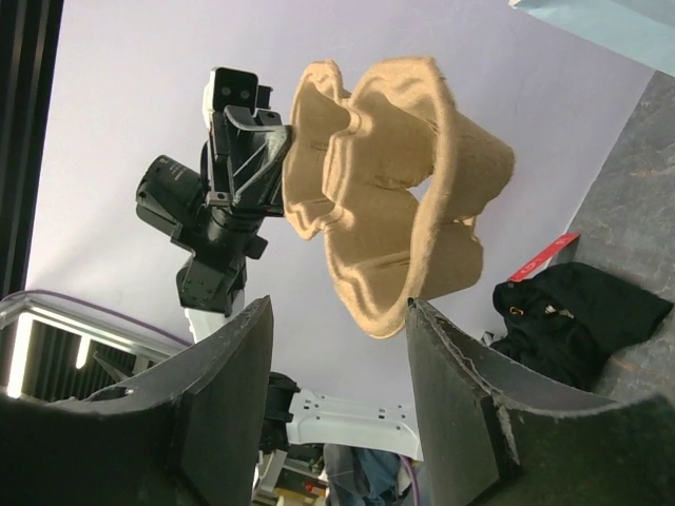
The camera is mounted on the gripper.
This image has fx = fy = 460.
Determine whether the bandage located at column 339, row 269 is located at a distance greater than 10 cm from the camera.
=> This photo doesn't show any bandage.
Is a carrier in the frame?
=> yes
